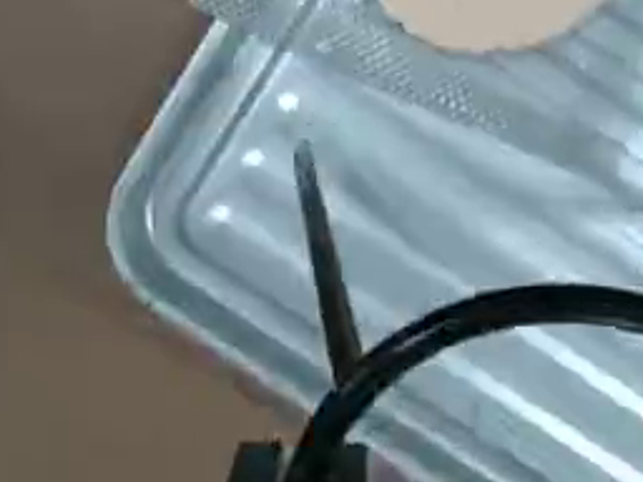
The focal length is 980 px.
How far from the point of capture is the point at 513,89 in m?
0.275

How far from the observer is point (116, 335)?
311 millimetres

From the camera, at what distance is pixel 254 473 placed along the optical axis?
0.457 feet

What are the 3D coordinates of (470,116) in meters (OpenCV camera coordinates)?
(0.043, -0.036, 0.279)

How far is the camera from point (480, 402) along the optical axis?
0.980ft

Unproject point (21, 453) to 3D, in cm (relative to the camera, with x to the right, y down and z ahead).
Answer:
(-9.7, 6.8, 32.4)

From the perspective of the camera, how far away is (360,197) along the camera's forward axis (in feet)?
0.946

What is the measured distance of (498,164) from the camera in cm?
28.1

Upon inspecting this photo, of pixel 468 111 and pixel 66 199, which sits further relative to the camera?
pixel 66 199

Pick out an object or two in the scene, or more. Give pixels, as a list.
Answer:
- black wire tripod (556,302)

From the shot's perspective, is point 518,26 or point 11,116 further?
point 11,116

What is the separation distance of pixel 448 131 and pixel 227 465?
0.128 m

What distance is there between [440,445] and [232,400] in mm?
66

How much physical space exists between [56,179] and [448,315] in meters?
0.184

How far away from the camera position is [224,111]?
28.6 cm

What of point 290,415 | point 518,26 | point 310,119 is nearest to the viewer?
point 518,26

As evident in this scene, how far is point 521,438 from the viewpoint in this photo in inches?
11.80

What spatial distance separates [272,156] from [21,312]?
9.6cm
